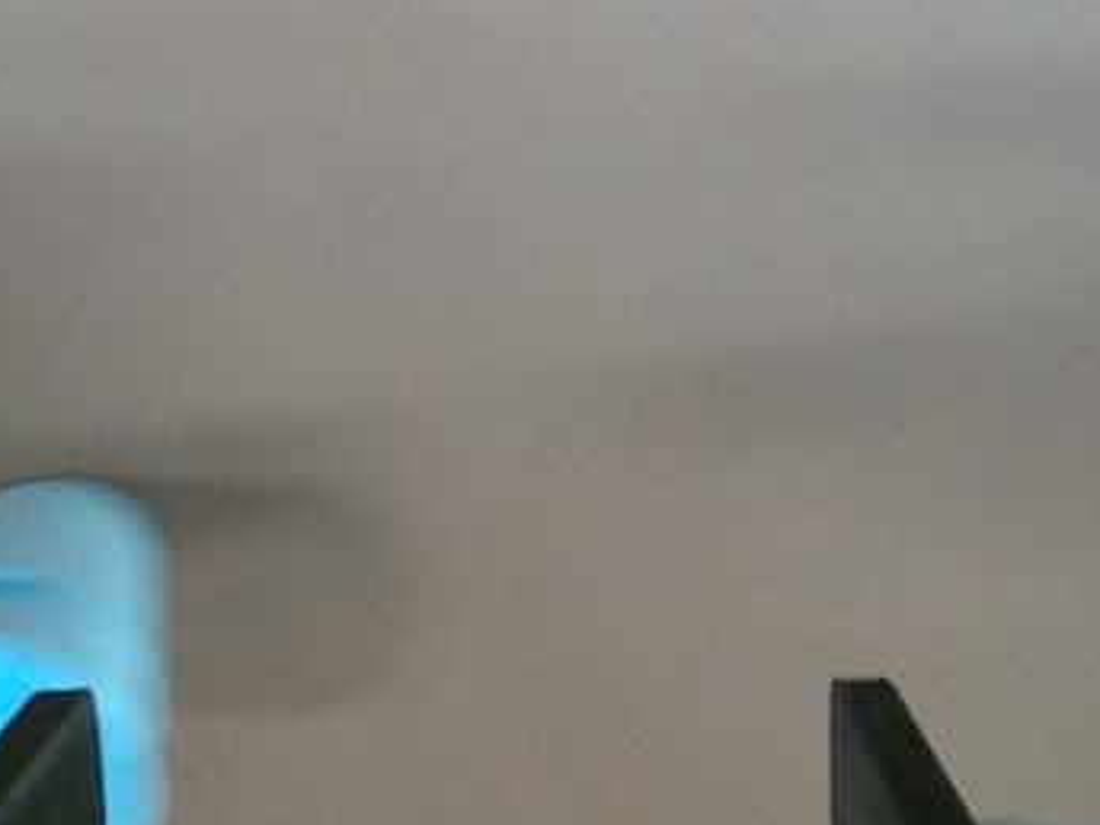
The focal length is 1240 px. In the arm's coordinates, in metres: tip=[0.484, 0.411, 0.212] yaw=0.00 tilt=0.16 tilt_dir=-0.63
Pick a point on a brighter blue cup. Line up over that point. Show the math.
Brighter blue cup: at (39, 593)
Going straight down, the gripper lands at: (417, 302)
Offset right in the image ≈ -0.090 m
Offset up in the image ≈ -0.042 m
Image right, in the arm's axes = (cos(yaw), sin(yaw)) = (cos(0.00), sin(0.00)) = (1.000, 0.000)
Image up, in the arm's axes = (-sin(yaw), cos(yaw)) = (0.000, 1.000)
Move = offset right × image right + offset up × image up = -0.090 × (1.000, 0.000) + (-0.042) × (0.000, 1.000) = (-0.090, -0.042) m
Goal = tip + move = (0.484, 0.411) + (-0.090, -0.042) = (0.394, 0.369) m
Length of the move = √((-0.090)² + (-0.042)²) = 0.099 m
Lined up before the move (within 0.02 m)? 0.099 ≥ 0.02, so no
